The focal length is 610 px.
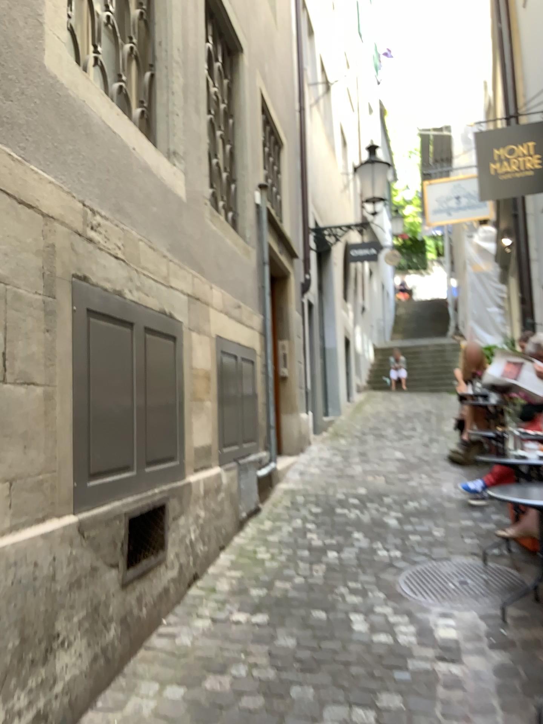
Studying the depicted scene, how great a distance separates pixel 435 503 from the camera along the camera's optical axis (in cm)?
493

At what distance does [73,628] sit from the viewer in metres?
2.12

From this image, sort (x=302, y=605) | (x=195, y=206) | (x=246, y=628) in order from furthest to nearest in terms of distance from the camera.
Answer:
(x=195, y=206)
(x=302, y=605)
(x=246, y=628)

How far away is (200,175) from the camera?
157 inches

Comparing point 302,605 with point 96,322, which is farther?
point 302,605

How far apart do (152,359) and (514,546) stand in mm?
2462

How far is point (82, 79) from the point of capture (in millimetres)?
2484

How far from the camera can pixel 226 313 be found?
171 inches

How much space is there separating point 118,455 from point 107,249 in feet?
2.87

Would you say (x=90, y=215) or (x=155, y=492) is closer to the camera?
(x=90, y=215)

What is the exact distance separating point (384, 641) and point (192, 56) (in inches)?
141

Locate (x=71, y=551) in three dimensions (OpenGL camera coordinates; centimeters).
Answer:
(-70, -67, -213)

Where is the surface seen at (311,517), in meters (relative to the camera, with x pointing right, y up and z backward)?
(0.29, -1.20, -4.64)

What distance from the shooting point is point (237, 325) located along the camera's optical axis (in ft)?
15.3

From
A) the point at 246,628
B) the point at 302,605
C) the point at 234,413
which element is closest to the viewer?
the point at 246,628

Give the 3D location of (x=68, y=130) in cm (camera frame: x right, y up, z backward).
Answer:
(-78, 87, -232)

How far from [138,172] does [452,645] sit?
2.59 m

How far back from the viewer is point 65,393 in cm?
219

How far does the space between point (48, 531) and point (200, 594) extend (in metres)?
1.41

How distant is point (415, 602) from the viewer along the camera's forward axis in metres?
3.08

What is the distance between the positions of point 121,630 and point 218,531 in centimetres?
138

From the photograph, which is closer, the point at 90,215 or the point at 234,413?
the point at 90,215

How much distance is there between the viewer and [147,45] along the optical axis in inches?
140
